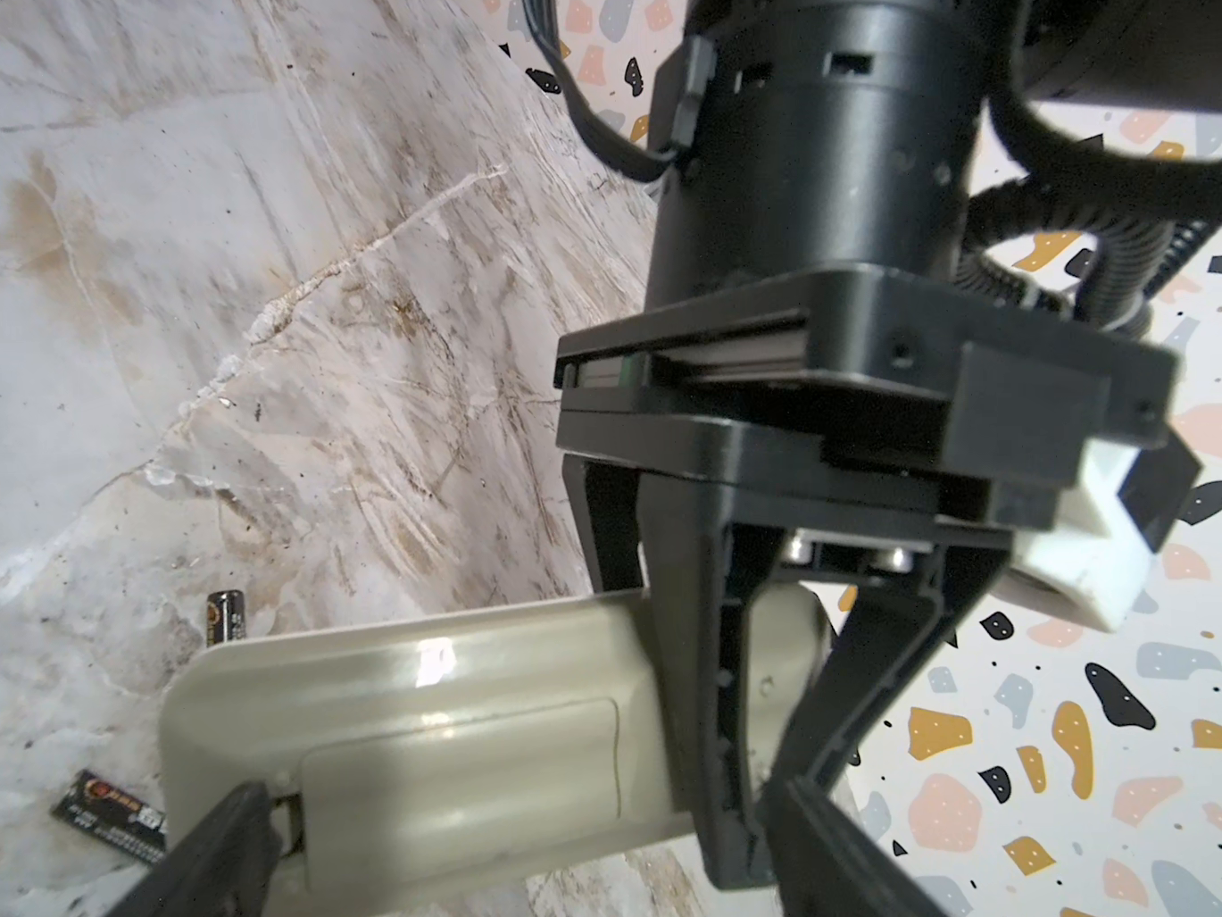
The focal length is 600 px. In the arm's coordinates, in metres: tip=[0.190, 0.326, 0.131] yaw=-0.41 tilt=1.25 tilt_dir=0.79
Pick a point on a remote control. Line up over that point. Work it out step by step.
Remote control: at (425, 729)
Spot straight below the gripper: (462, 822)
Gap right in the image ≈ -0.011 m
Gap up in the image ≈ 0.012 m
Image right, in the arm's axes = (cos(yaw), sin(yaw)) = (cos(-0.41), sin(-0.41)) = (0.917, -0.399)
Image up, in the arm's axes = (-sin(yaw), cos(yaw)) = (0.399, 0.917)
Move = gap right × image right + gap up × image up = -0.011 × (0.917, -0.399) + 0.012 × (0.399, 0.917) = (-0.005, 0.015) m
New position = tip + move = (0.190, 0.326) + (-0.005, 0.015) = (0.185, 0.341) m
Distance to move = √((-0.005)² + 0.015²) = 0.016 m
Lined up before moving (within 0.02 m)? 0.016 < 0.02, so yes
